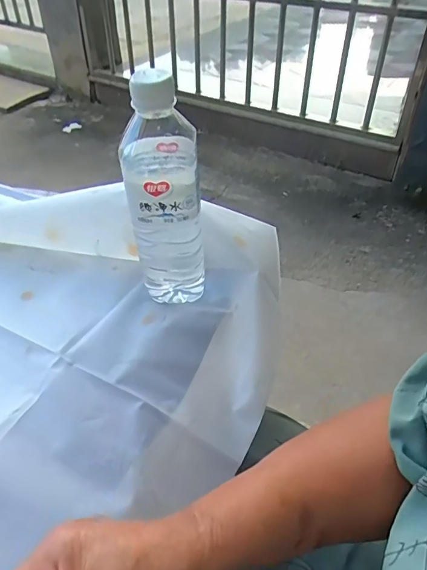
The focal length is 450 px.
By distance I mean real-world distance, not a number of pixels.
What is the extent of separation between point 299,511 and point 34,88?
2515mm

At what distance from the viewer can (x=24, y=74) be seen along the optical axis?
232.0cm

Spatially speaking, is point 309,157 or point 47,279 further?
point 309,157

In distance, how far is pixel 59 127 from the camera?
2.02 m

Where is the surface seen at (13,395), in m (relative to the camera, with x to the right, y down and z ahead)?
(-0.167, 0.092, 0.378)

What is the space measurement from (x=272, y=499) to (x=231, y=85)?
2.40 m

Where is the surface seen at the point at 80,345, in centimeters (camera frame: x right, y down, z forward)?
(-11.9, 5.4, 40.5)

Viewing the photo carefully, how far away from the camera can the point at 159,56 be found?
223.8 cm

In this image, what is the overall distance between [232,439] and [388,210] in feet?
4.23

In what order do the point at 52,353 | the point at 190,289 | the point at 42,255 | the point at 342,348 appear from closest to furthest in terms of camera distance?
the point at 52,353 < the point at 190,289 < the point at 42,255 < the point at 342,348

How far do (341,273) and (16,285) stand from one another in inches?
38.73

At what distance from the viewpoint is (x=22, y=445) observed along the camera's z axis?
1.132 feet

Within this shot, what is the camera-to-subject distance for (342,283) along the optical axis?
1.24 meters

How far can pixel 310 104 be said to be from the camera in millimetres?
1982

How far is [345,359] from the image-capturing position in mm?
1022

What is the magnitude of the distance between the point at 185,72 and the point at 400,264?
48.21 inches

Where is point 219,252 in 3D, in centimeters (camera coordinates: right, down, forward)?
(0.6, -3.2, 43.6)

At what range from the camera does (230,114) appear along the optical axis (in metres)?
1.78

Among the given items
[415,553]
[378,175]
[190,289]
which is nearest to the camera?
[415,553]

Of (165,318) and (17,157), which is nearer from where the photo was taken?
(165,318)

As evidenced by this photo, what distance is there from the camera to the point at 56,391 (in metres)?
0.38

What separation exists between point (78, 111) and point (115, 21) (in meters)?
0.43

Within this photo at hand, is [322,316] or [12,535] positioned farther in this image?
[322,316]
